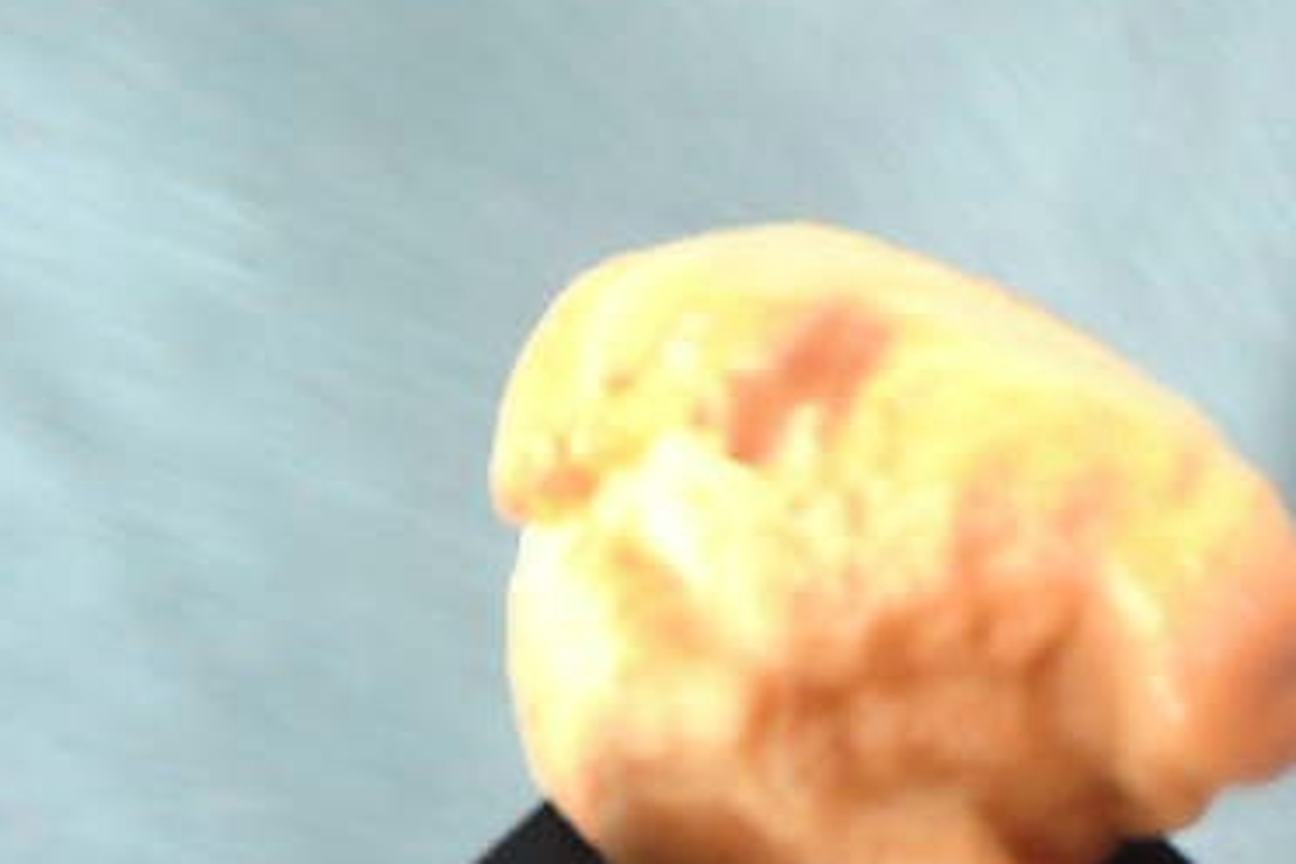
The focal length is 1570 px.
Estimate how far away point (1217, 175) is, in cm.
26.1
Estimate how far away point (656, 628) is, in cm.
8.7
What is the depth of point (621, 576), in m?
0.090
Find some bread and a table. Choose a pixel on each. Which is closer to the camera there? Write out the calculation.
Bread: pixel (883, 611), depth ≈ 8.5 cm
Table: pixel (102, 259), depth ≈ 33.0 cm
Compare the depths: 8.5 < 33.0
Closer: bread
